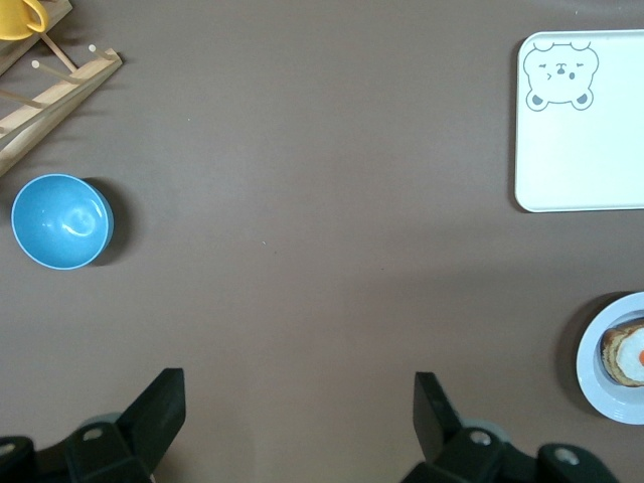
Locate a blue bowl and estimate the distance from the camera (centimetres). (x=61, y=220), 58.6 centimeters
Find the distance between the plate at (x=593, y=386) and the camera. 62.0 centimeters
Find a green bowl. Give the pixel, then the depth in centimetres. green bowl not found
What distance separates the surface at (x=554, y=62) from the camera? 58.8 centimeters
